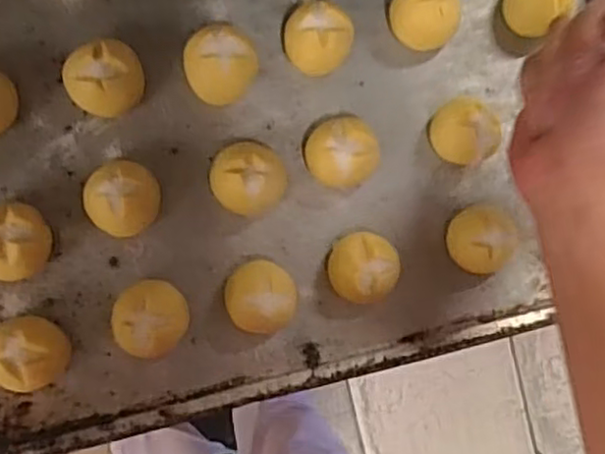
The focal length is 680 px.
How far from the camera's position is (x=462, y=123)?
39.7 centimetres

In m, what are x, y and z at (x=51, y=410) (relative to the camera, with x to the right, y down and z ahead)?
(-0.141, 0.103, 0.378)

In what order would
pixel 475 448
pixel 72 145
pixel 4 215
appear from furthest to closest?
pixel 475 448 → pixel 72 145 → pixel 4 215

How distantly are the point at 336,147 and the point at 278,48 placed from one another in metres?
0.076

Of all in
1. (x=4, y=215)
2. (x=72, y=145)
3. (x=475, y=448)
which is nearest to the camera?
(x=4, y=215)

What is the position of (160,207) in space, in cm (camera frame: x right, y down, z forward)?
(-8.2, -1.1, 38.9)

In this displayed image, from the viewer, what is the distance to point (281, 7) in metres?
0.414

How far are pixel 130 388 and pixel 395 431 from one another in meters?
0.853

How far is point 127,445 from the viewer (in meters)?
1.019

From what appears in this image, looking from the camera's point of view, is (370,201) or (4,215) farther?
(370,201)

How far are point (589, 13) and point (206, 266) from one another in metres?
0.242

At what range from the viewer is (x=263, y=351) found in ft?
1.316

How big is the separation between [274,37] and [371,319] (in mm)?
181

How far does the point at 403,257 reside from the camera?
1.385 feet

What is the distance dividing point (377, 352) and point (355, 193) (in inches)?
3.84

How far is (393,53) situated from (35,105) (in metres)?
0.214

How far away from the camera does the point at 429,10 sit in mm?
398

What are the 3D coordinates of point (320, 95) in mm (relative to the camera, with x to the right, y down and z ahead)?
(11, -80, 414)

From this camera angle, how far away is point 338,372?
40.3cm

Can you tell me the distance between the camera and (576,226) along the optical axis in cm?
30.4

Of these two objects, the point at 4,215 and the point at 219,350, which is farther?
the point at 219,350

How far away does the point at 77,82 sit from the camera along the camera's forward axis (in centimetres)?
36.9

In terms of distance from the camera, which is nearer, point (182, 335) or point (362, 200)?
point (182, 335)
